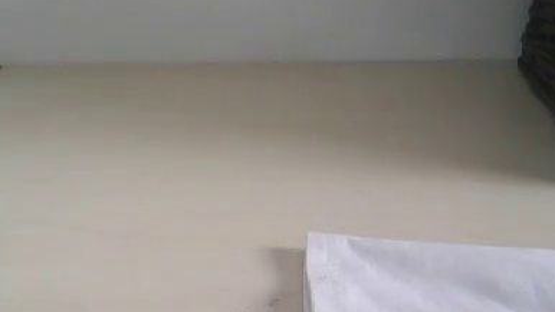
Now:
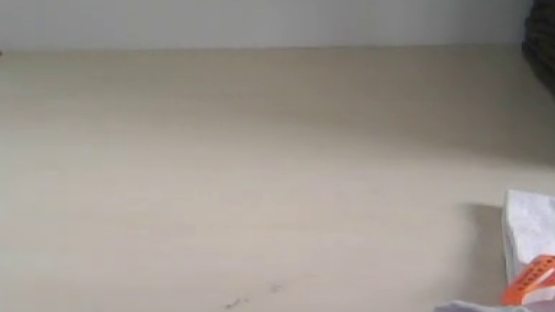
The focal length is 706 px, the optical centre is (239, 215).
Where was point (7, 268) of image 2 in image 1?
[6, 281]
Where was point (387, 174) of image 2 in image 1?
[384, 188]
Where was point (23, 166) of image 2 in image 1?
[22, 179]
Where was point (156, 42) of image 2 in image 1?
[155, 56]
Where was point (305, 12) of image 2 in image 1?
[303, 27]
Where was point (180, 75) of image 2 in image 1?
[179, 89]
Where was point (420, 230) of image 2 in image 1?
[417, 244]
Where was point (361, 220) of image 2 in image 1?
[359, 234]
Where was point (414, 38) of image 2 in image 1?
[411, 53]
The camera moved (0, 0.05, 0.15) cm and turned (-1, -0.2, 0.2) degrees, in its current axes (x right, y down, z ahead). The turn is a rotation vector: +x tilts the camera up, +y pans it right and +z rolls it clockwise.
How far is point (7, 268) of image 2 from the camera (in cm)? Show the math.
In image 1: (6, 281)
Lens distortion: small
Corrected for the turn = (6, 281) rotated by (1, 0.2, -0.2) degrees = (9, 269)
Parallax in x = 9 − 7 = 2 px, too small to triangulate
Depth ≈ 41.6 cm
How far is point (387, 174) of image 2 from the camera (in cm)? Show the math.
In image 1: (384, 188)
Lens distortion: small
Corrected for the turn = (384, 188) rotated by (1, 0.2, -0.2) degrees = (387, 175)
Parallax in y = 175 − 174 = 1 px, too small to triangulate
Depth ≈ 48.5 cm
